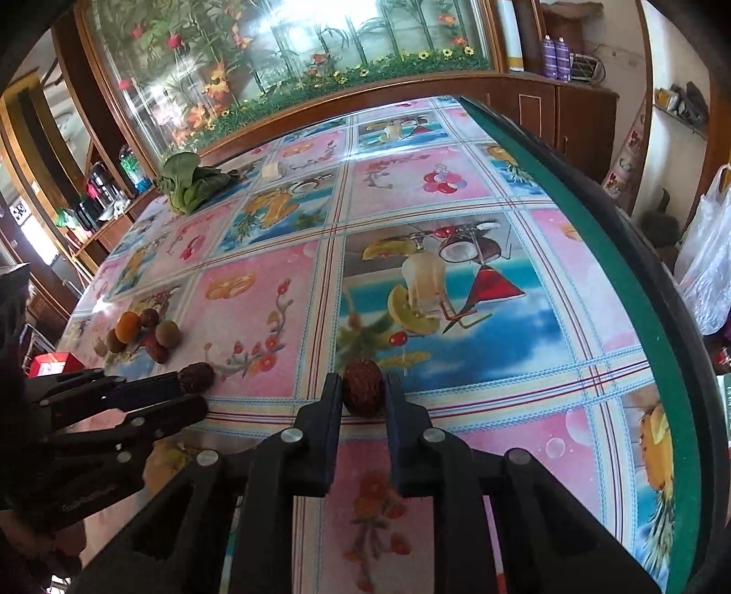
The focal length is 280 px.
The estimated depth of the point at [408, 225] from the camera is 199 millimetres.
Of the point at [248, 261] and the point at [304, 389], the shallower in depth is the point at [304, 389].
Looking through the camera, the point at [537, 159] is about 222 millimetres away.
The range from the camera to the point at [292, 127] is 990 millimetres.
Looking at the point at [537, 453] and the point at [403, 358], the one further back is the point at [403, 358].
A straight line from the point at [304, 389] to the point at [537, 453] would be 116 millimetres long.
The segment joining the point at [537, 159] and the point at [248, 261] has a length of 304 millimetres.
